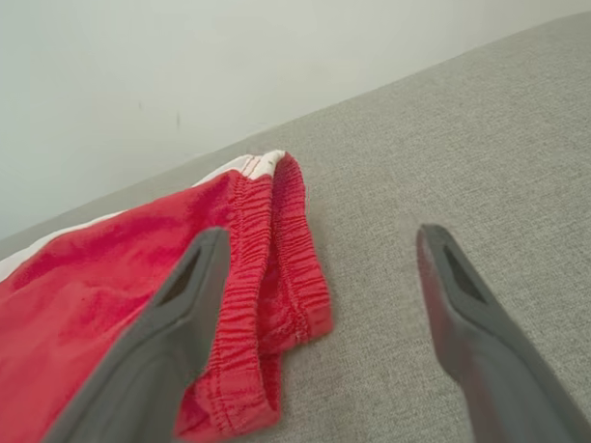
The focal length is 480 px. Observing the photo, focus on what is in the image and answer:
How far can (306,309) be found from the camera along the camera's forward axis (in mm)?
204

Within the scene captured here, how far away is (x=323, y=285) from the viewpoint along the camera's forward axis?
0.686 ft

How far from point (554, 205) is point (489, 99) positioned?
0.431 feet

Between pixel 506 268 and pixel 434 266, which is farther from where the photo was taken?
pixel 506 268

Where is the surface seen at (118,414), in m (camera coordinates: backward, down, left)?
(-0.070, 0.028, 0.025)

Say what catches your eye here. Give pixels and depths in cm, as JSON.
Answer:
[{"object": "elastic waistband", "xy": [263, 299], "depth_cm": 21.0}]

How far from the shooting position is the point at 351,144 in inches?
13.35

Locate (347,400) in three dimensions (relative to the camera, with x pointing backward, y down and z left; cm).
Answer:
(-18.0, 6.9, -2.0)

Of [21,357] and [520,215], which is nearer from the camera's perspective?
[520,215]

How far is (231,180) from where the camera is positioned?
240 mm

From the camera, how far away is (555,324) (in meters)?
0.169

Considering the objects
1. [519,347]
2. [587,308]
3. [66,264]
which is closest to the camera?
[519,347]

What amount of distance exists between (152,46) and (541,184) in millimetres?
495

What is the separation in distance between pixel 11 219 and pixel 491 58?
0.635 m

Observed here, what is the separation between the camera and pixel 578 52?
0.339 metres

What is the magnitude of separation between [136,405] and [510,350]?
59mm

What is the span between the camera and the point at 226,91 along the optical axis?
60.4cm

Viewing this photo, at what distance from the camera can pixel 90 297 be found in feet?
0.857
